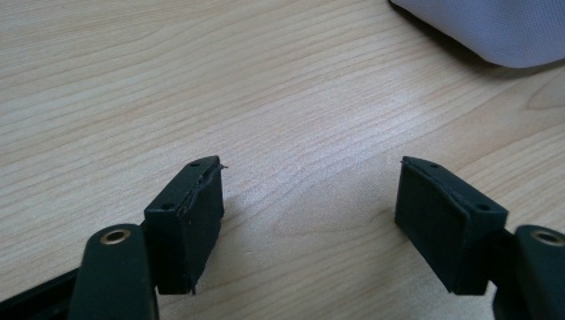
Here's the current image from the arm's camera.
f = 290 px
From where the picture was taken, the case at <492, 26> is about 13.7 cm away.
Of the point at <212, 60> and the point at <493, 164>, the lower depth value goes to the point at <493, 164>.
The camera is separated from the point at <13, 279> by 9.7 cm.
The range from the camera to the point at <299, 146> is 12.4 cm.
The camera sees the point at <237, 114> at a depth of 13.2 cm.
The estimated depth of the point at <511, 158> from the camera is 12.3 cm.
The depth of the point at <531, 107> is 13.7 cm.
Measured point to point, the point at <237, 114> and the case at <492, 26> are 12.8 cm apart.
